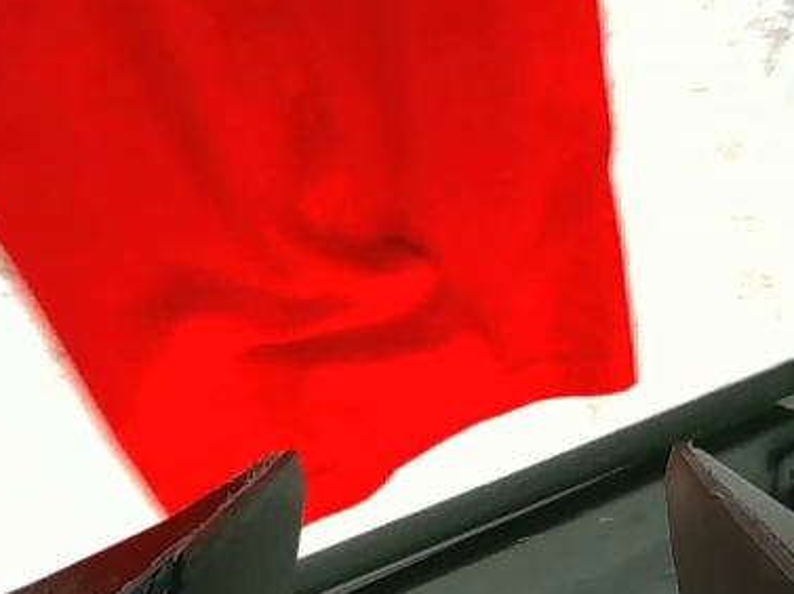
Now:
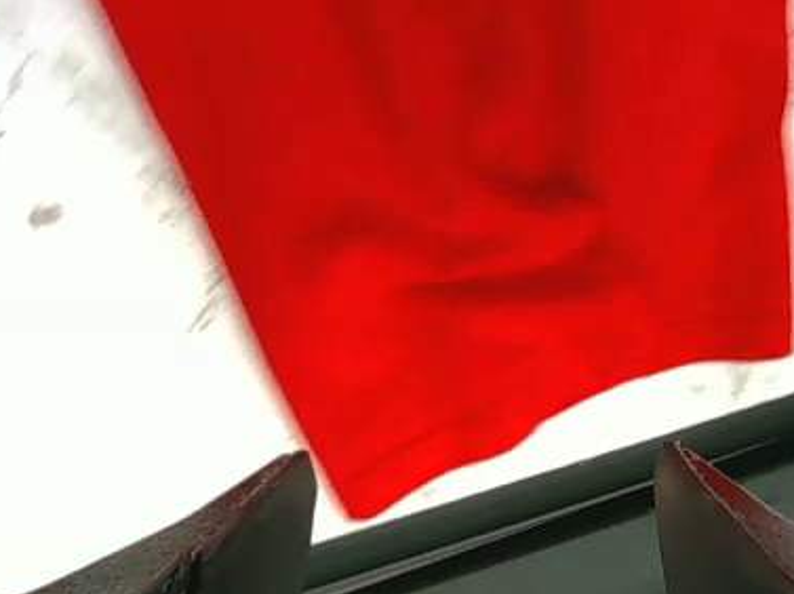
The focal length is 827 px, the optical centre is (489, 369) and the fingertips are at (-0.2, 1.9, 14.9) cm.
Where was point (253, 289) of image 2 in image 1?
[91, 363]
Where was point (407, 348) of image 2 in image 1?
[254, 407]
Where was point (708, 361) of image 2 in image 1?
[557, 397]
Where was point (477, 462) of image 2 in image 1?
[338, 511]
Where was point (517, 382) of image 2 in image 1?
[370, 431]
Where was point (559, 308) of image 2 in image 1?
[404, 359]
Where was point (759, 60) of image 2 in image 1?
[579, 114]
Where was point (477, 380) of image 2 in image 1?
[329, 433]
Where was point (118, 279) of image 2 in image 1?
out of view
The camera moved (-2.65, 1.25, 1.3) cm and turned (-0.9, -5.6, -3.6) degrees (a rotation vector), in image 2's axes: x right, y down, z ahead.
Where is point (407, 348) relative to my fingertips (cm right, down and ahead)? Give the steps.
Same point in image 1: (254, 407)
Lens distortion: small
Without the rotation = (254, 407) rotated by (0.9, 5.6, 3.6) degrees = (338, 381)
Parallax in x = 338 − 407 = -69 px
Pixels from centre = 338 − 489 = -151 px
Depth = (focal length × move right − pixels from centre × move ahead) / parallax = (827 × (-2.65) − (-151) × 1.3) / (-69) = (-2191.55 − (-196.3)) / (-69) = -1995.25 / (-69) = 28.9 cm
Right of the camera = (x − centre x) × depth / focal length = (407 − 489) × 28.9 / 827 = -2.9 cm
Down from the camera = (y − centre y) × depth / focal length = (348 − 369) × 28.9 / 827 = -0.7 cm
From the fingertips = (right, down, depth) − fingertips = (-2.9, -0.7, 28.9) − (-0.2, 1.9, 14.9) = (-2.7, -2.6, 14.0) cm
Between the fingers? no
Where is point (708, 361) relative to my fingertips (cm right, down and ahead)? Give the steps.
Same point in image 1: (557, 397)
Lens distortion: small
Without the rotation = (557, 397) rotated by (0.9, 5.6, 3.6) degrees = (638, 391)
Parallax in x = 638 − 708 = -70 px
Pixels from centre = 638 − 489 = 149 px
Depth = (focal length × move right − pixels from centre × move ahead) / parallax = (827 × (-2.65) − 149 × 1.3) / (-70) = (-2191.55 − 193.7) / (-70) = -2385.25 / (-70) = 34.1 cm
Right of the camera = (x − centre x) × depth / focal length = (708 − 489) × 34.1 / 827 = 9.0 cm
Down from the camera = (y − centre y) × depth / focal length = (361 − 369) × 34.1 / 827 = -0.3 cm
From the fingertips = (right, down, depth) − fingertips = (9.0, -0.3, 34.1) − (-0.2, 1.9, 14.9) = (9.2, -2.2, 19.2) cm
Between the fingers? no
